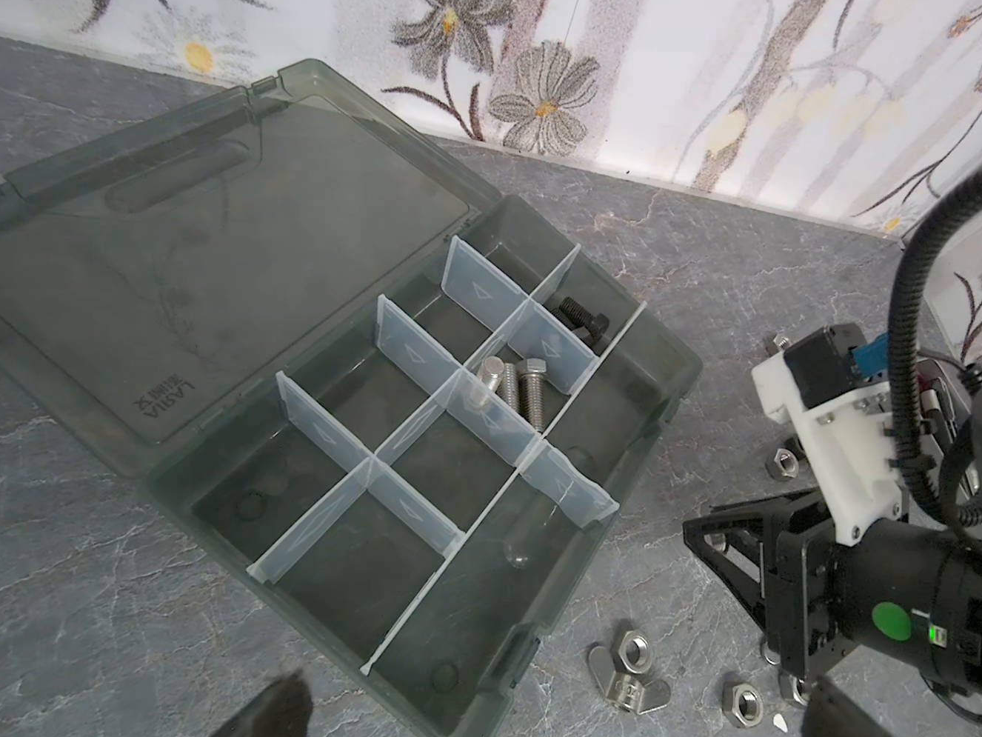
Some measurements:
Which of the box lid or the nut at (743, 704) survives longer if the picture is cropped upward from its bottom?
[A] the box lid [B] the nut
[A] the box lid
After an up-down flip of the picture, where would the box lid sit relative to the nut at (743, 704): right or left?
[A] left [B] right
[A] left
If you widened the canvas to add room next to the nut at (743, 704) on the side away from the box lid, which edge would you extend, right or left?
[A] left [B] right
[B] right
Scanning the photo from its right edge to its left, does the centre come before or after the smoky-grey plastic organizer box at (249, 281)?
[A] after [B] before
[B] before
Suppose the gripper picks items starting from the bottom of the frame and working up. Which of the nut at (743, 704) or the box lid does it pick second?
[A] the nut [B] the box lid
[B] the box lid
